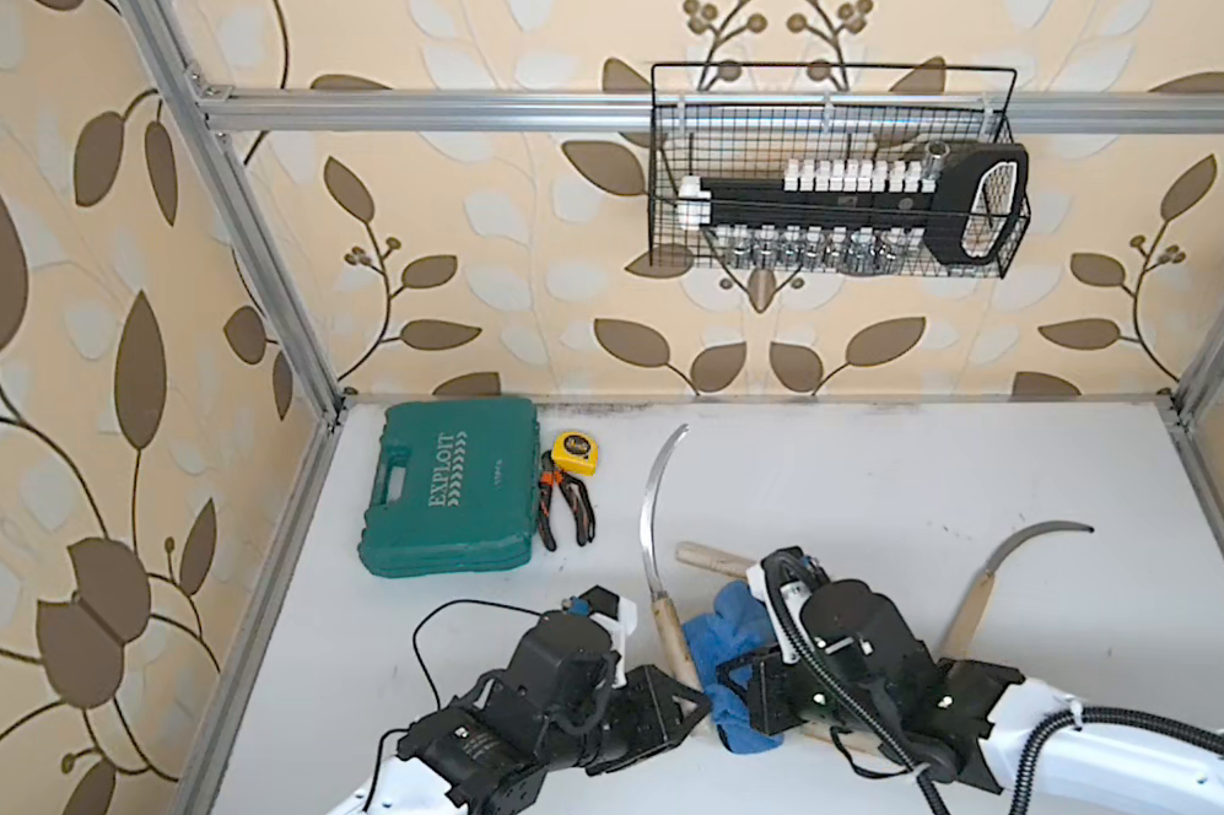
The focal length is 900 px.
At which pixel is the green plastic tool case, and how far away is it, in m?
(454, 484), 1.075 m
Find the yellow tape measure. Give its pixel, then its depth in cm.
(575, 451), 114.6 cm
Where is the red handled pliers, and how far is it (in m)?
(550, 476), 1.135 m
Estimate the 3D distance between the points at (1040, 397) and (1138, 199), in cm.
30.3
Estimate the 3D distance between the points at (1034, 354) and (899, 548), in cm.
34.6
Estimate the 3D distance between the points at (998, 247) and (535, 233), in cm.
52.5
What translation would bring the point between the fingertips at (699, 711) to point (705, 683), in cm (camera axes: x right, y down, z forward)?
0.5, -2.4, 0.5
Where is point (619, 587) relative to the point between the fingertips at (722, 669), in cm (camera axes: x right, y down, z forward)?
-9.0, -8.1, -5.1
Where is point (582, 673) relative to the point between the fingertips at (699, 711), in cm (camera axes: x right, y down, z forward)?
-8.1, -6.9, -17.3
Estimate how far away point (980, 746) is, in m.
0.589
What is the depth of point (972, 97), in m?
0.931
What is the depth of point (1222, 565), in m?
1.071
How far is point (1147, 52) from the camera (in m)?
0.902
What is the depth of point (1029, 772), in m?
0.554
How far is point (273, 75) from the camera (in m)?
0.929
